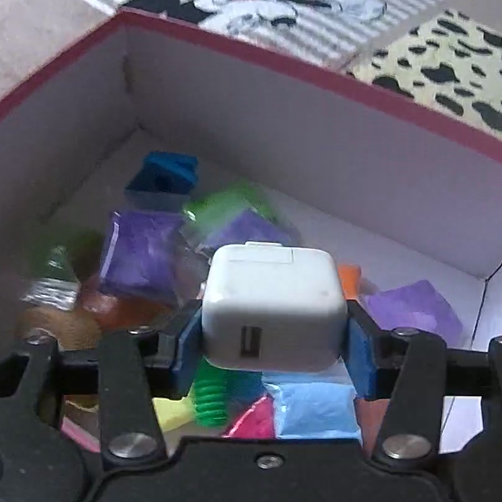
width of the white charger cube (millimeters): 37
